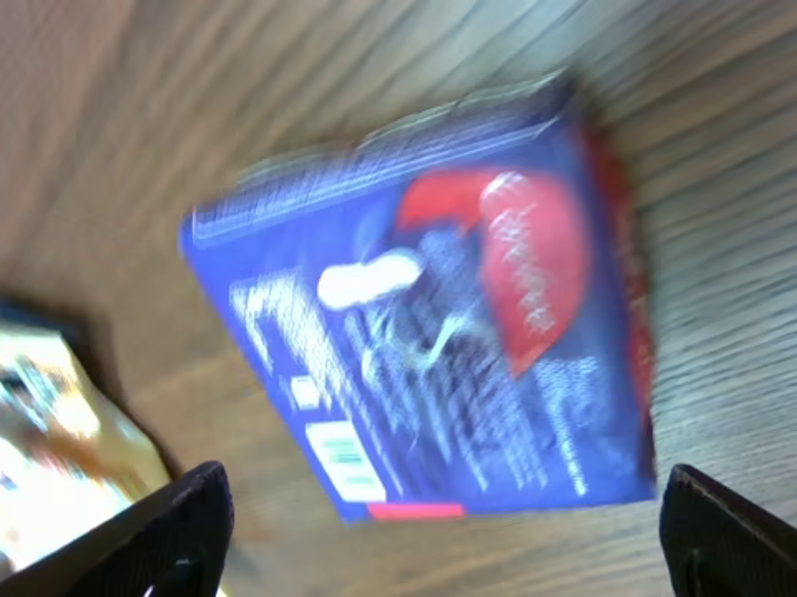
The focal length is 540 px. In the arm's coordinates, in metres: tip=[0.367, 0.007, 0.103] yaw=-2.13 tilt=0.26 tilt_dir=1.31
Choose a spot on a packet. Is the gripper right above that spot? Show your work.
Packet: pixel (417, 267)
Where the gripper would land: (496, 330)
Error right in the image ≈ -0.021 m
Error up in the image ≈ 0.016 m
Image right, in the arm's axes = (cos(yaw), sin(yaw)) = (cos(-2.13), sin(-2.13)) = (-0.531, -0.848)
Image up, in the arm's axes = (-sin(yaw), cos(yaw)) = (0.848, -0.531)
Move = error right × image right + error up × image up = -0.021 × (-0.531, -0.848) + 0.016 × (0.848, -0.531) = (0.025, 0.009) m
New position = tip + move = (0.367, 0.007) + (0.025, 0.009) = (0.392, 0.016) m
Distance to move = √(0.025² + 0.009²) = 0.027 m
Lined up (within 0.02 m)? 0.027 ≥ 0.02, so no
